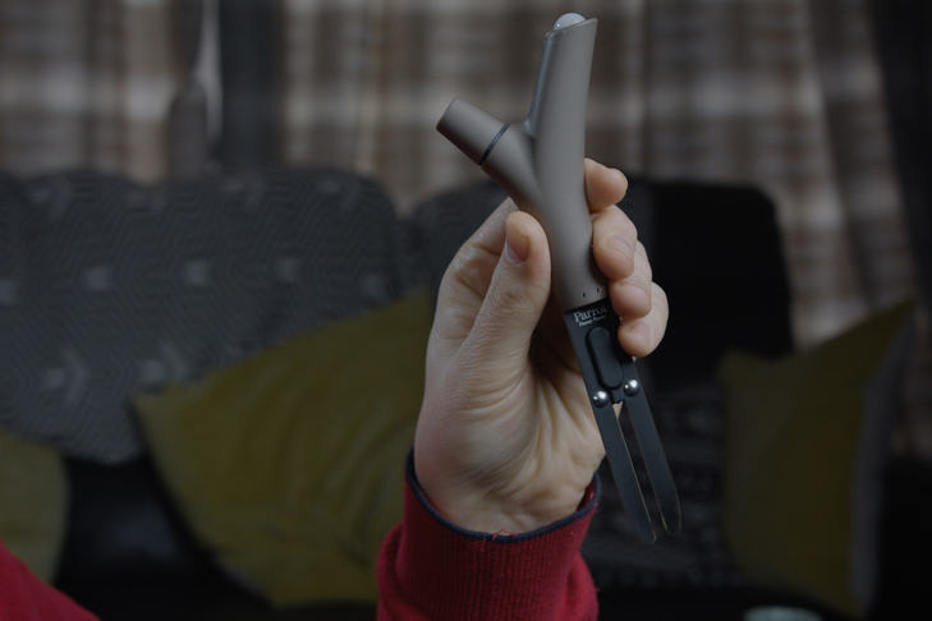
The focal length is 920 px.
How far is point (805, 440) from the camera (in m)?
1.152
